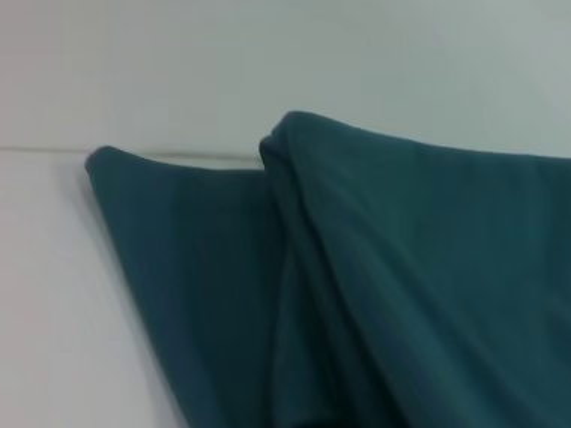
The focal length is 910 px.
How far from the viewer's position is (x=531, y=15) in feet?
1.996

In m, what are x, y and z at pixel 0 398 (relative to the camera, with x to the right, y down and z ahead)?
(-0.075, 0.049, 0.250)

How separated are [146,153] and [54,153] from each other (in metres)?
0.034

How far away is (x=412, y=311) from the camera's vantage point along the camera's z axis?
0.917 ft

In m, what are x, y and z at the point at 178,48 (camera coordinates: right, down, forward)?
(-0.049, -0.076, 0.425)

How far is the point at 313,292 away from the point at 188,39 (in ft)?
0.592

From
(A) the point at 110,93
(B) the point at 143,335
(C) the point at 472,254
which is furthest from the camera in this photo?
(A) the point at 110,93

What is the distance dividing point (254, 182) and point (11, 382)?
0.129 m

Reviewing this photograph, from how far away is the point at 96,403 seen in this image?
0.258 metres

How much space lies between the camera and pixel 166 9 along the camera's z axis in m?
0.451

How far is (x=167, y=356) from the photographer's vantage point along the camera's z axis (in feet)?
0.890

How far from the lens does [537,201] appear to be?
37.0cm

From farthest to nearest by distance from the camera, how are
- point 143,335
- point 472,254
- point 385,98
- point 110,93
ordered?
1. point 385,98
2. point 110,93
3. point 472,254
4. point 143,335

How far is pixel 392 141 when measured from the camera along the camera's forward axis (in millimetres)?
387

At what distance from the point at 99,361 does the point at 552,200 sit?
20.1cm

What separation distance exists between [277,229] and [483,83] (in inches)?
8.47

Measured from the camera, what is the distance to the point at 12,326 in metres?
0.270

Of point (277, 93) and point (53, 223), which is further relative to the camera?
point (277, 93)

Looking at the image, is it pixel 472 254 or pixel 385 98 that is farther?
pixel 385 98

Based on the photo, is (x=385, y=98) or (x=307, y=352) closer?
(x=307, y=352)

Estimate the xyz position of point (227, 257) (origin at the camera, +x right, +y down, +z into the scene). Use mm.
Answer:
(-20, 15, 314)

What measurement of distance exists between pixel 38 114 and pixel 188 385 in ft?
0.457

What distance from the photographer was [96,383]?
0.263 m
